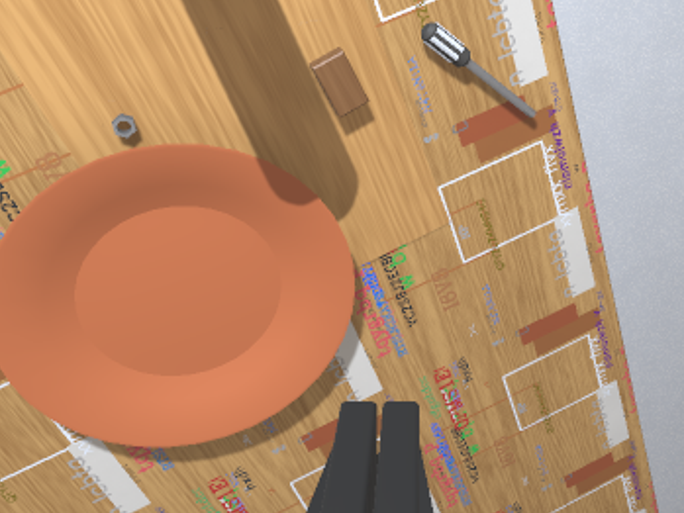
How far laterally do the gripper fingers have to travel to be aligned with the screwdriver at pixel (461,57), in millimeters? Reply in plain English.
The left/right displacement of the screwdriver at pixel (461,57) relative to the tool tip is 36 mm right.
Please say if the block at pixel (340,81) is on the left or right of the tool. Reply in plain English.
The lateral correction needed for the block at pixel (340,81) is to the left.
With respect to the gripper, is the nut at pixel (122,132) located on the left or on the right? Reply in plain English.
The lateral correction needed for the nut at pixel (122,132) is to the left.
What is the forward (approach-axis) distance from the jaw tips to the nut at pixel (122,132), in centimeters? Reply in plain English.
In the pointing direction, the distance still to close between the jaws and the nut at pixel (122,132) is 38.5 cm.
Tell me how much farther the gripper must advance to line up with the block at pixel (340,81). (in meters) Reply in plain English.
In the gripper's forward direction, the gap from the tips to the block at pixel (340,81) measures 0.416 m.
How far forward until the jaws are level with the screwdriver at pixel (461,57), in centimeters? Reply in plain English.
In the pointing direction, the distance still to close between the jaws and the screwdriver at pixel (461,57) is 44.2 cm.
